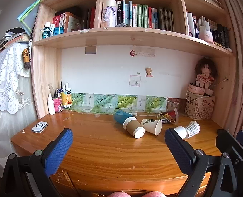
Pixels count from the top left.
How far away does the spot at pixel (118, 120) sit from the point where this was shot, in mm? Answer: It's 555 millimeters away.
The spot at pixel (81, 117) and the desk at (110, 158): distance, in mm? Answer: About 360 millimeters.
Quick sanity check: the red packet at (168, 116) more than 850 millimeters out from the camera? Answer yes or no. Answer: no
